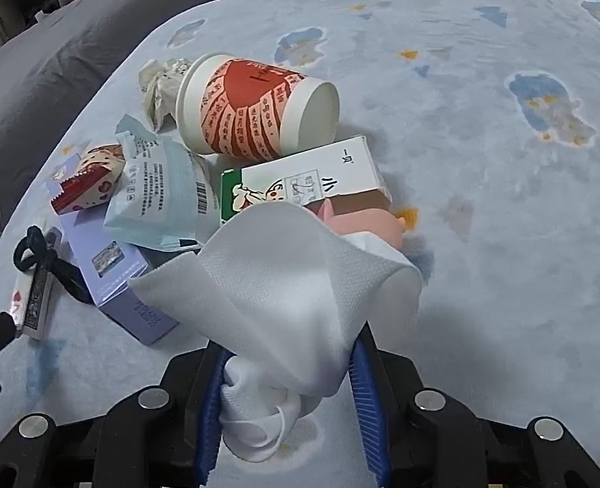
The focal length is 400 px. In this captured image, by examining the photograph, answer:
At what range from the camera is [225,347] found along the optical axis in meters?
0.102

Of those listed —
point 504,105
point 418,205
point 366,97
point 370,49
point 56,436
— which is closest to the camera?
point 56,436

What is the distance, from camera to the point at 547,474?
5.3 cm

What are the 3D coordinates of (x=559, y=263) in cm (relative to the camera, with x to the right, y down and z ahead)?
(12.3, 1.0, 16.1)

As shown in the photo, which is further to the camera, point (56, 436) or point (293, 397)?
point (293, 397)

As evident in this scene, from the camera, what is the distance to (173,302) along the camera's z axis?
10.4 centimetres

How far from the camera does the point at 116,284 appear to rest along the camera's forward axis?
16.6cm

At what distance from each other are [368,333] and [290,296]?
0.024m

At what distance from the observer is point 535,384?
13.5cm

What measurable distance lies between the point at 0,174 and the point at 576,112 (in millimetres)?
755

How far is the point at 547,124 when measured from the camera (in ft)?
0.701

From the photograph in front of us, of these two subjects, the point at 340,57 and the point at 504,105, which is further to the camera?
the point at 340,57

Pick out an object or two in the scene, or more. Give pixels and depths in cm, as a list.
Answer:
- bunched white cloth (288, 284): 11.0 cm

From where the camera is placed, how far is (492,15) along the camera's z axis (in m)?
0.313

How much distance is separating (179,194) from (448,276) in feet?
0.456

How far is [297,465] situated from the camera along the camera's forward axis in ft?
0.470

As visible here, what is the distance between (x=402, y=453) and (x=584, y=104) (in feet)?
0.885

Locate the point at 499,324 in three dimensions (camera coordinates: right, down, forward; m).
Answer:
(0.086, 0.035, 0.155)
